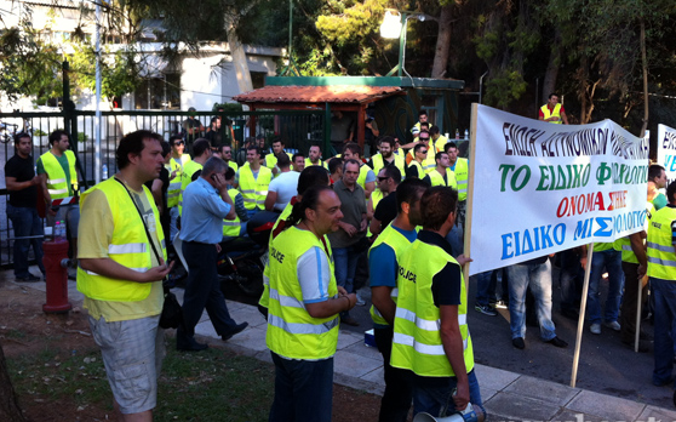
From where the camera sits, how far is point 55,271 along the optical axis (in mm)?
7594

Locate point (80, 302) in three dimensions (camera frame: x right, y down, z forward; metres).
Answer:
(-3.07, 1.09, 8.31)

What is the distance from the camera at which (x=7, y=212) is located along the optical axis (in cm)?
930

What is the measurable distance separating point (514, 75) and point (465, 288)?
21.0 m

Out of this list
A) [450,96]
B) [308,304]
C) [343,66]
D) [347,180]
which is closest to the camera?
[308,304]

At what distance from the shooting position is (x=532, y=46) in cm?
2370

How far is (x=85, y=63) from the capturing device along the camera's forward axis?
7.03 meters

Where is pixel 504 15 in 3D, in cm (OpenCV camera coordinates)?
(577, -679, 2467)

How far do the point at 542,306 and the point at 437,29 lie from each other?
22.5 metres

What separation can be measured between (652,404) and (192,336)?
4220 mm

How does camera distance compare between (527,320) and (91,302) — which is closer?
(91,302)

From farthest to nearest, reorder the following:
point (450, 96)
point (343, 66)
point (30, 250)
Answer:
point (343, 66)
point (450, 96)
point (30, 250)

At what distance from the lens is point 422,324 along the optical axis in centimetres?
379

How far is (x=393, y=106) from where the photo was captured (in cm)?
1917

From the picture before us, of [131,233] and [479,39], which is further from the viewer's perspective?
[479,39]

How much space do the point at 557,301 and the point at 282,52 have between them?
73.8 ft

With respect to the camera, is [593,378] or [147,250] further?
[593,378]

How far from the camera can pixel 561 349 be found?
767cm

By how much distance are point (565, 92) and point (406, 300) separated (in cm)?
2353

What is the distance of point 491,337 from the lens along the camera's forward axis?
8022mm

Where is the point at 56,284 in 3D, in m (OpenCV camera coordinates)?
(-3.06, 0.80, 7.58)

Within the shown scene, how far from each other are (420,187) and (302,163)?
650 centimetres

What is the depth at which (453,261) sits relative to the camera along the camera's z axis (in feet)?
12.1
